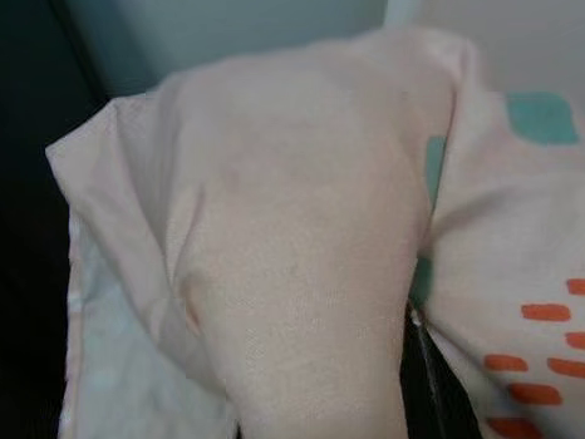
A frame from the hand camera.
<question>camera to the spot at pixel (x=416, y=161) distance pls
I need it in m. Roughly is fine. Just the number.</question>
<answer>0.10</answer>
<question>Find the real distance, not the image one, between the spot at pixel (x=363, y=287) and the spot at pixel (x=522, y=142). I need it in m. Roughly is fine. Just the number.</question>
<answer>0.06</answer>
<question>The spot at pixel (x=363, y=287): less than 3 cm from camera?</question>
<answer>no</answer>
